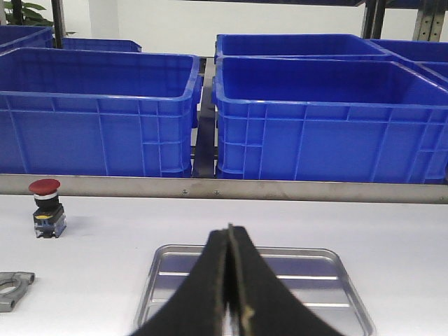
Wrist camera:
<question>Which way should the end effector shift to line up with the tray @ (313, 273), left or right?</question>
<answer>right</answer>
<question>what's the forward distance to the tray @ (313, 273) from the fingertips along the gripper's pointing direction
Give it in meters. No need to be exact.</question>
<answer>approx. 0.25m</answer>
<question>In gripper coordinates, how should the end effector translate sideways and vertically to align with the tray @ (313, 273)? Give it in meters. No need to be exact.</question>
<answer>0.11m to the right / 0.21m down</answer>
